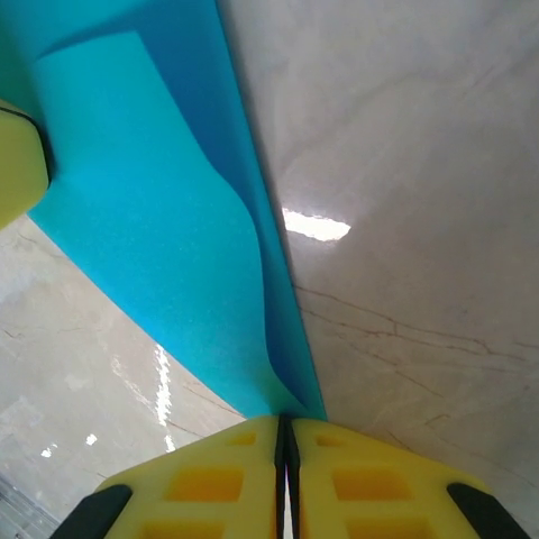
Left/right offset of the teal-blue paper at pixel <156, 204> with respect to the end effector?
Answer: Roughly 0.9 in left.
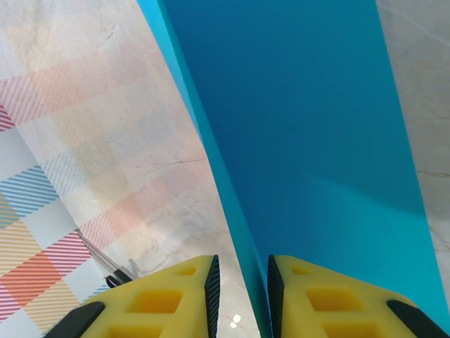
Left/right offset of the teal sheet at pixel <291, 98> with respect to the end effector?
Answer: Roughly 0.6 in right.
